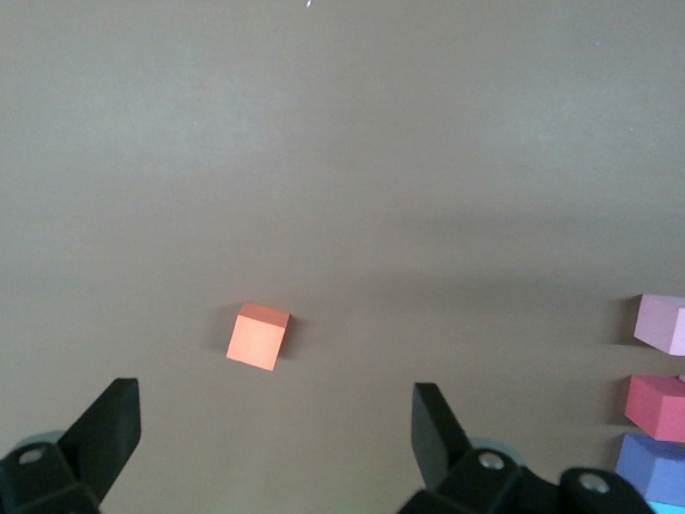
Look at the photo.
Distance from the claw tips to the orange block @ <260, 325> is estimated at 42.8cm.
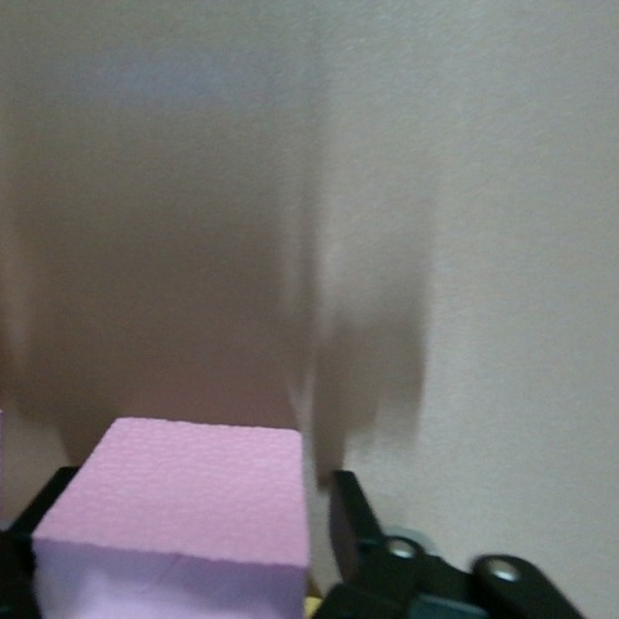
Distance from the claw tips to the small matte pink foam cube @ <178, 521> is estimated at 5.6cm.
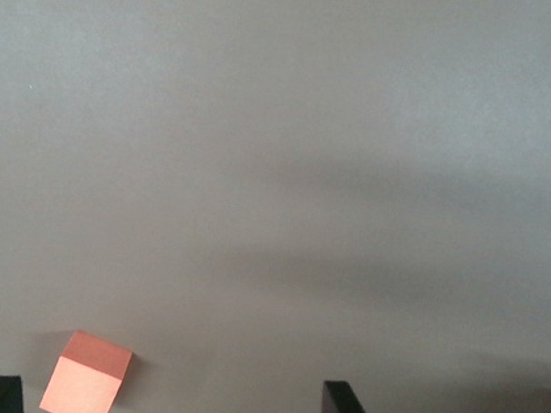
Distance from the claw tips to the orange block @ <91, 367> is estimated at 33.7cm.
